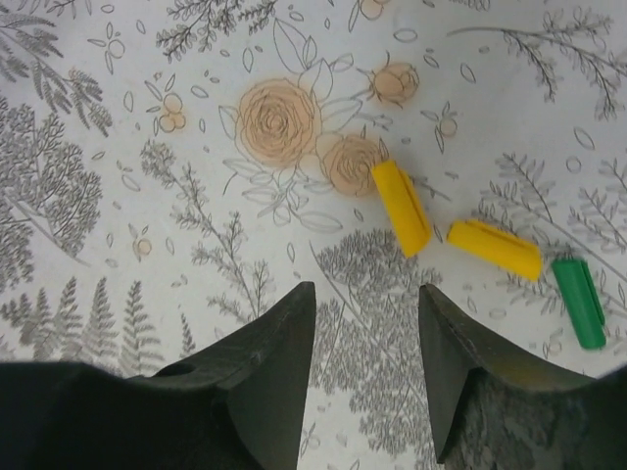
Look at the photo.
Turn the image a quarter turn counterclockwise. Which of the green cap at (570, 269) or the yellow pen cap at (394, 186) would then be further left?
The yellow pen cap.
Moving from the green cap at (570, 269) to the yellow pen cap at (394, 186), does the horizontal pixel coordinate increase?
No.
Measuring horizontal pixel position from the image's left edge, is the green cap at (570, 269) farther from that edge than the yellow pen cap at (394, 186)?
Yes.
